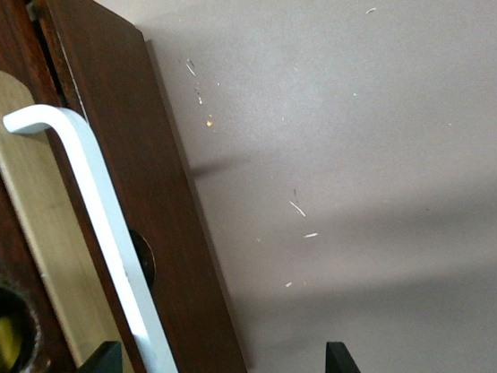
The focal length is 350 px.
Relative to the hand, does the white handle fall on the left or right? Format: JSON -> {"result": "left"}
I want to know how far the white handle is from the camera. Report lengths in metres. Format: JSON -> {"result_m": 0.139}
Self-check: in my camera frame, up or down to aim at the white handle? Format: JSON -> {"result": "up"}
